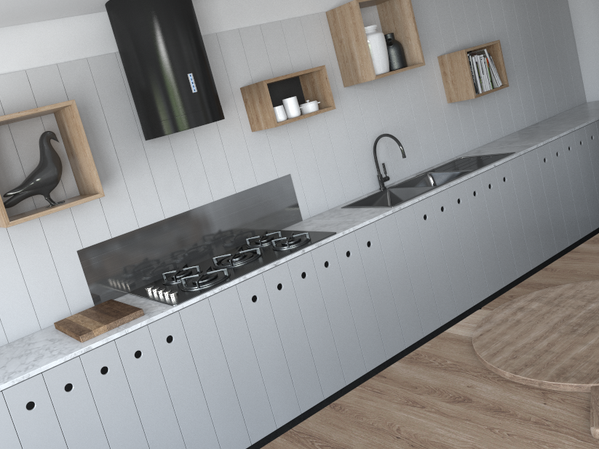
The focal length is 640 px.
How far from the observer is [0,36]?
2.90m

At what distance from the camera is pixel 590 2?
5.42 meters

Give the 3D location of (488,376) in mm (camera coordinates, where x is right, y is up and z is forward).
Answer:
(450, -361, 1559)

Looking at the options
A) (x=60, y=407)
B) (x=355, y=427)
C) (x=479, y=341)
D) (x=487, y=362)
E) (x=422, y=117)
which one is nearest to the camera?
(x=355, y=427)

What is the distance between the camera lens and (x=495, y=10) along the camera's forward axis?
4987 millimetres

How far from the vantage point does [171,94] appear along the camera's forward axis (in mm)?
2984

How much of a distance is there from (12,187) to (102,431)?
1.19 m

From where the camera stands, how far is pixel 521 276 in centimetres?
427

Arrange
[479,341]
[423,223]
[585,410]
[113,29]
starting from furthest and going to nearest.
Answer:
[423,223] > [113,29] > [479,341] > [585,410]

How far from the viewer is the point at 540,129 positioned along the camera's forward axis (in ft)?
16.1

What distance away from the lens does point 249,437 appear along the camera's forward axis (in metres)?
3.05

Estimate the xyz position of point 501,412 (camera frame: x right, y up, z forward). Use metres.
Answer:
(0.43, -0.40, 1.40)

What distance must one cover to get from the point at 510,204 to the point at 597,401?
302 centimetres

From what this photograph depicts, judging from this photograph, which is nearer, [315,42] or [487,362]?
[487,362]

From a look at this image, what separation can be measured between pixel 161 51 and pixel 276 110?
31.4 inches

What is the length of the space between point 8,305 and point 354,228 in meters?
1.74

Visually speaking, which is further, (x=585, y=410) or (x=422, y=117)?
(x=422, y=117)

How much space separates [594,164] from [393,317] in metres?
2.23

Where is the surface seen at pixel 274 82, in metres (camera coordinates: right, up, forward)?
(-0.15, 0.83, 3.72)

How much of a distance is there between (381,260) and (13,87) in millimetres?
2057

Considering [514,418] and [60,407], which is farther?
[60,407]

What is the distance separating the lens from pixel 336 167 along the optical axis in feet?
13.4

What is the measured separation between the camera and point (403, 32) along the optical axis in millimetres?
4156
